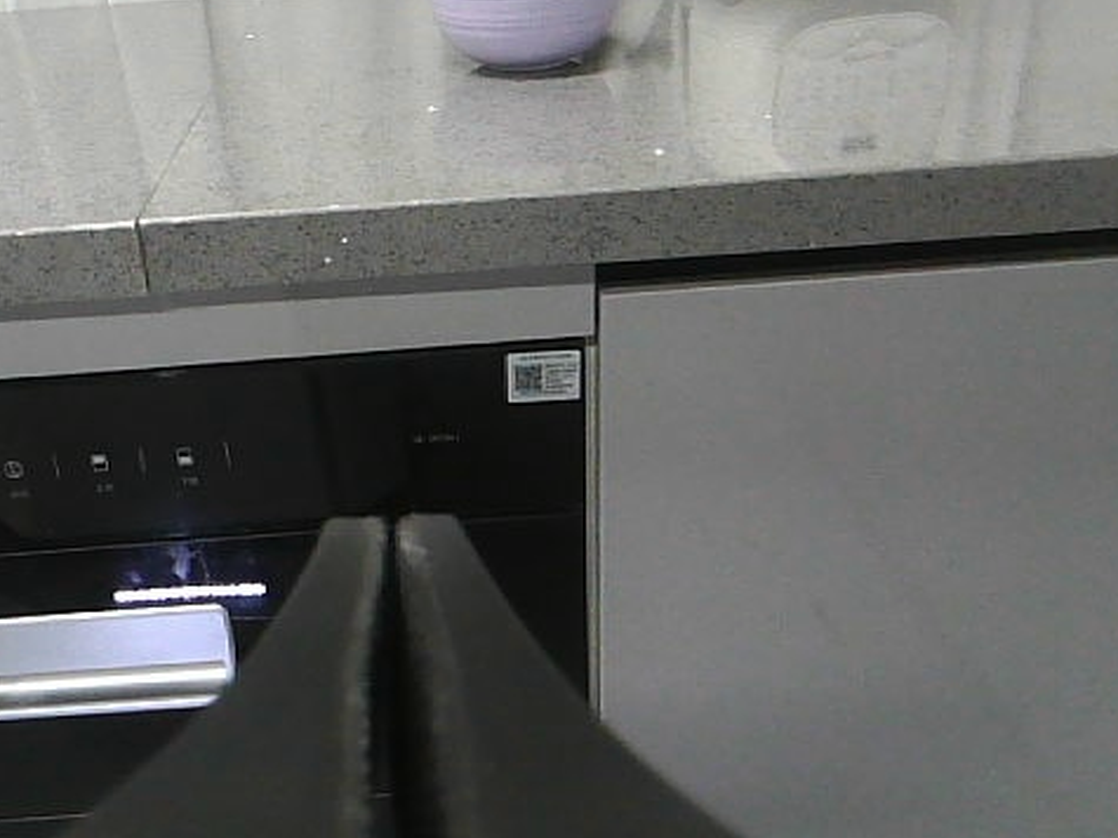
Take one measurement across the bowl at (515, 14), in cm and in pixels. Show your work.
True size: about 11.2 cm
Edges: (436, 14), (610, 14)
Size in the image = 610 - 436 = 174 px
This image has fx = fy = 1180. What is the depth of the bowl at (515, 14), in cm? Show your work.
Distance from the camera = focal length * true size / size in the image = 1180 * 11.2 / 174 = 76.0 cm
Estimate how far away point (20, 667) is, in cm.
72.1
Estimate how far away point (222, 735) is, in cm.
7.9
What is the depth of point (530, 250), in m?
0.587
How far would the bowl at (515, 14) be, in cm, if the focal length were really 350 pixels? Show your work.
Distance from the camera = focal length * true size / size in the image = 350 * 11.2 / 174 = 22.5 cm
